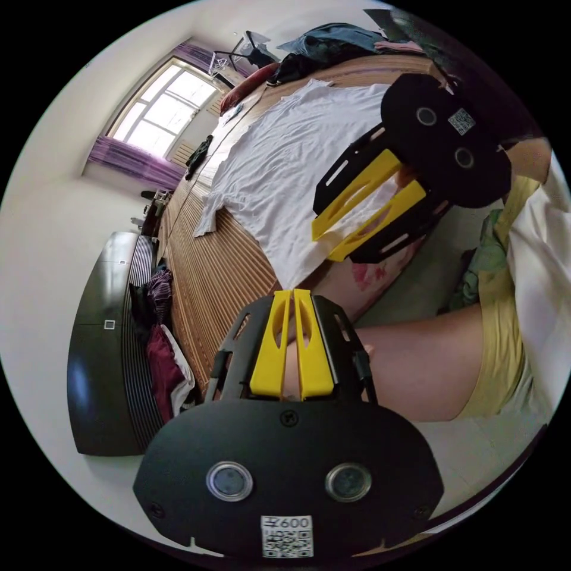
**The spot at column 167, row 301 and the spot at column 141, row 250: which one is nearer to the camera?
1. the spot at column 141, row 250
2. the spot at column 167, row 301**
2

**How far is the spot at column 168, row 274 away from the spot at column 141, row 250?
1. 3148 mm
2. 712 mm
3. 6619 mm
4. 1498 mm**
4

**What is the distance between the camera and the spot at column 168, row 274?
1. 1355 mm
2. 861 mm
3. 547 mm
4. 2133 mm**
2

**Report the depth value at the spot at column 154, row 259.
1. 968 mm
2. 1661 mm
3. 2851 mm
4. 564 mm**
2

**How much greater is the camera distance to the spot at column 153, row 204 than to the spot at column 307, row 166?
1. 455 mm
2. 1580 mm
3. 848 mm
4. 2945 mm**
2

